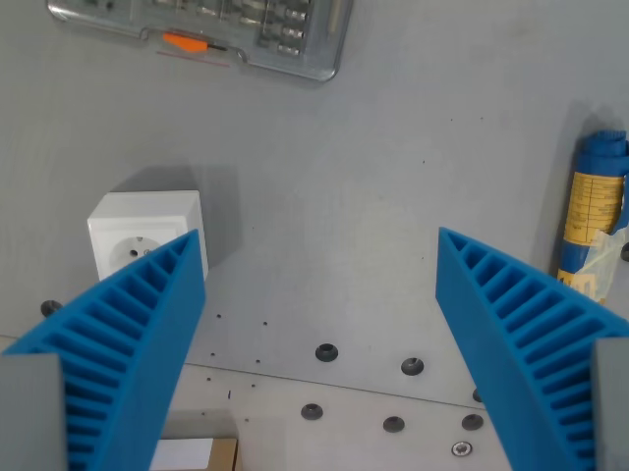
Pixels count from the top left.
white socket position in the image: [141, 234]
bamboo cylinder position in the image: no bamboo cylinder in view
